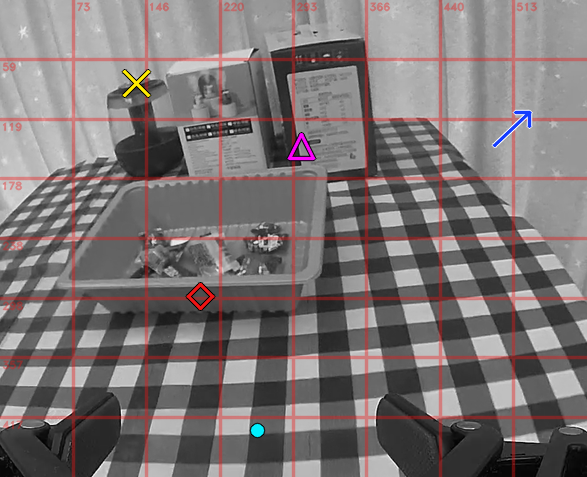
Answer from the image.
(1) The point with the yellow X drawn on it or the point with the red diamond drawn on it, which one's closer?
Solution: point with the red diamond drawn on it
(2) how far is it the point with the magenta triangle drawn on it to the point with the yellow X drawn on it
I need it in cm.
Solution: 32.8
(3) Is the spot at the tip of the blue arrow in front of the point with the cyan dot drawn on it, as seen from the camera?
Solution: nope
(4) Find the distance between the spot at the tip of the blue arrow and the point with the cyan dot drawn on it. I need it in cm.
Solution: 83.3
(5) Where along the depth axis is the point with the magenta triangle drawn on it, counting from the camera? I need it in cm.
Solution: 65.1
